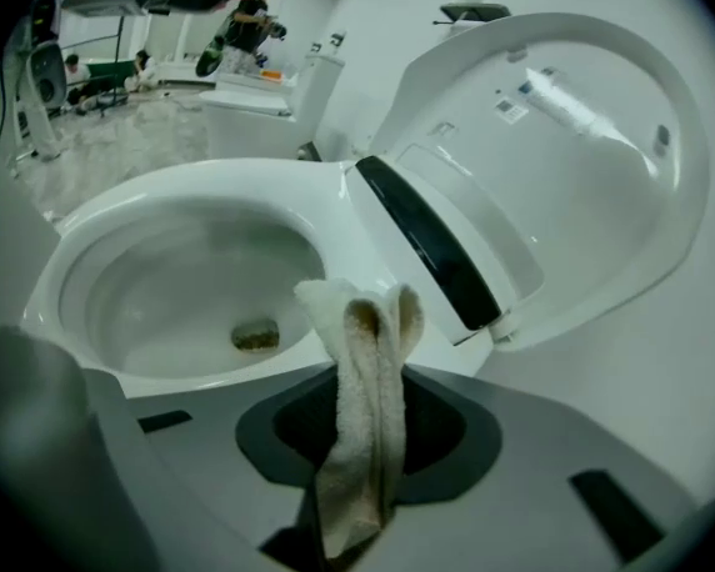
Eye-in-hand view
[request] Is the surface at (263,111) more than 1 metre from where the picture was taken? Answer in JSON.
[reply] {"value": false}
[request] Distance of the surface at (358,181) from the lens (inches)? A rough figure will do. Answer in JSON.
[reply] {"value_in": 10}
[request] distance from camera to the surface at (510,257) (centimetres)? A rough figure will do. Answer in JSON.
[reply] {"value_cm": 19}
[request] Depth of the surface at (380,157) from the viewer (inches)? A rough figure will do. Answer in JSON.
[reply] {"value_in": 11}
